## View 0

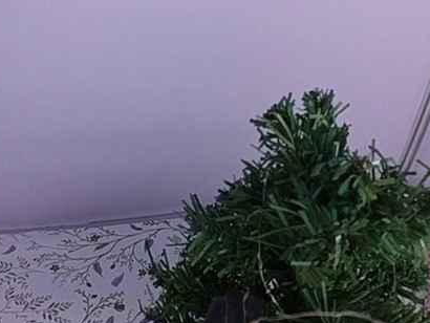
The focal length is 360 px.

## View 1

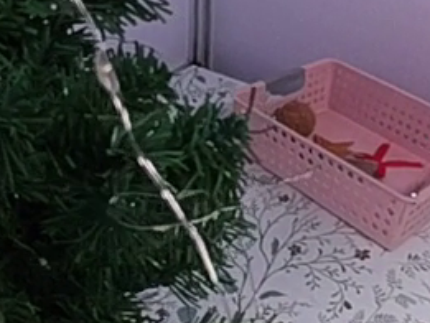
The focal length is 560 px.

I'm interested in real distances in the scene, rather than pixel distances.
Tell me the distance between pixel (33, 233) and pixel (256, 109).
It's about 581 millimeters.
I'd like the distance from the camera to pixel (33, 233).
Close to 205 millimeters.
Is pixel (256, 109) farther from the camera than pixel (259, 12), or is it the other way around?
The farther one is pixel (259, 12).
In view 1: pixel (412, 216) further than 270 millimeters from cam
Yep
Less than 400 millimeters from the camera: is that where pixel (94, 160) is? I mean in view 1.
Yep
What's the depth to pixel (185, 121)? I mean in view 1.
About 237 millimeters.
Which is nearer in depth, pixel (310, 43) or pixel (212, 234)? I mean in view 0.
Pixel (212, 234).
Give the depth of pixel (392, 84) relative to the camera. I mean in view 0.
The camera is 709 millimeters from pixel (392, 84).
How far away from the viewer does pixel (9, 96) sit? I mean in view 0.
The camera is 459 millimeters from pixel (9, 96).
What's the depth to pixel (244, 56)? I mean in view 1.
It's roughly 986 millimeters from the lens.
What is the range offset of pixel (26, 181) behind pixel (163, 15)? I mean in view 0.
That's about 72 millimeters.
